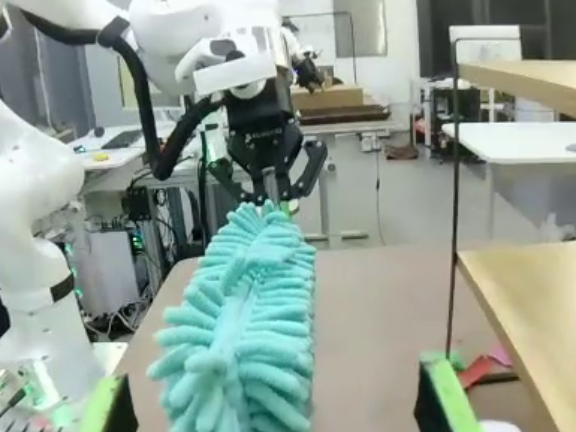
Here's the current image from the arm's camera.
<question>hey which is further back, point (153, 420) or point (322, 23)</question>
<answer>point (322, 23)</answer>
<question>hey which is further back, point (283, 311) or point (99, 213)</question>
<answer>point (99, 213)</answer>
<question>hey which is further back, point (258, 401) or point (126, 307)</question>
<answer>point (126, 307)</answer>
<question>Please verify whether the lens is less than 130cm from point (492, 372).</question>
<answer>Yes.</answer>
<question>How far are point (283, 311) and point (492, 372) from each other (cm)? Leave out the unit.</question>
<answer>41.9</answer>
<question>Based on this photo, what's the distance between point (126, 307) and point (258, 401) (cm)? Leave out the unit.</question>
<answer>243.6</answer>
